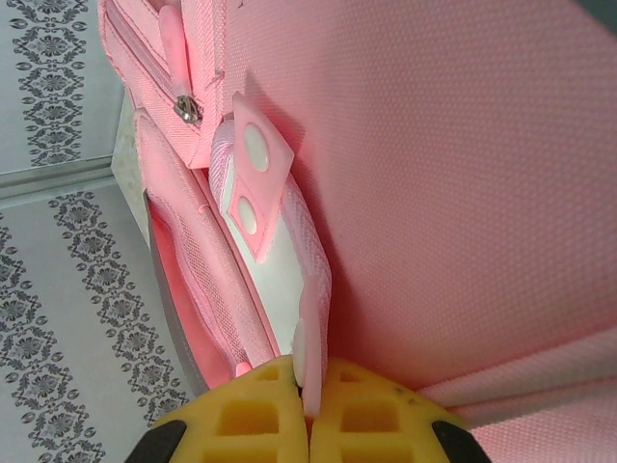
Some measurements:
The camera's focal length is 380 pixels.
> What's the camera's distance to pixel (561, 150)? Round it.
5 centimeters
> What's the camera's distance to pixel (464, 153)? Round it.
6 centimeters
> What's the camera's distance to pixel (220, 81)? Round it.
13 centimeters
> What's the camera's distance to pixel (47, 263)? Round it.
60 centimeters
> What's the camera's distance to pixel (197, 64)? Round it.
13 centimeters
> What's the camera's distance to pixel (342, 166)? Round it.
9 centimeters
